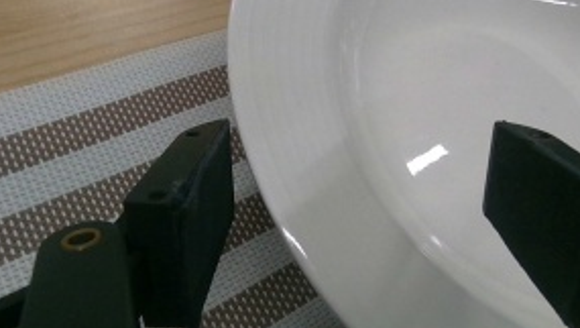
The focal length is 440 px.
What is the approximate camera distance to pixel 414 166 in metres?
0.14

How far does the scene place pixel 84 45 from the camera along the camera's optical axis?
168mm

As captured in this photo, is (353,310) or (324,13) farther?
(324,13)

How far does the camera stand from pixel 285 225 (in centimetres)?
9.3

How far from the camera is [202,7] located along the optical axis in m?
0.19

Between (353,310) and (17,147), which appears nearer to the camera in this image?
(353,310)

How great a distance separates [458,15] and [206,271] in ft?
0.48

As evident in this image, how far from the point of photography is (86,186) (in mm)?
124

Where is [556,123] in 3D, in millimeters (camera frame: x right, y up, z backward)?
(102, 16, -163)

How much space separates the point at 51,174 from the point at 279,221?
0.07 meters

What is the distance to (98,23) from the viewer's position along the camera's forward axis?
17.3 cm

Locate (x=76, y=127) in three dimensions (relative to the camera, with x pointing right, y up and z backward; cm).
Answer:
(-6.1, 1.1, -13.1)

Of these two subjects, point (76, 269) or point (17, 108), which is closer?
point (76, 269)

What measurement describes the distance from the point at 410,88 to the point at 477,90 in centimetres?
2.9

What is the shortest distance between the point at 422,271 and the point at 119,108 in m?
0.10

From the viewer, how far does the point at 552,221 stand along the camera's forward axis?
77 mm

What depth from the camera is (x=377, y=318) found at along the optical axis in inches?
3.56
